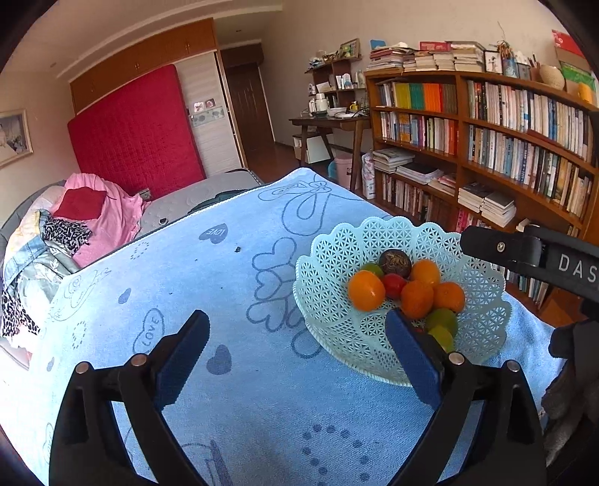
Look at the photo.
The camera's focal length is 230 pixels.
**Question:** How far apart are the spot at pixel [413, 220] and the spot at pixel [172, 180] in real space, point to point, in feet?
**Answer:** 9.1

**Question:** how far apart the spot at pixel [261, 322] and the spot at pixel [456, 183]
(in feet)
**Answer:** 4.4

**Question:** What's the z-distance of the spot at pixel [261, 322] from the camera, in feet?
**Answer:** 0.8

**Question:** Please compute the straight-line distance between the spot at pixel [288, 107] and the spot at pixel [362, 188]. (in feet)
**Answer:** 8.6

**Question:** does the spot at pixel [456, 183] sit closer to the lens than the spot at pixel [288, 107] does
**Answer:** yes

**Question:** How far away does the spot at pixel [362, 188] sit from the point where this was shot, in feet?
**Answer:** 6.9

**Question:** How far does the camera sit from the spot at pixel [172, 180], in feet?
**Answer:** 8.5

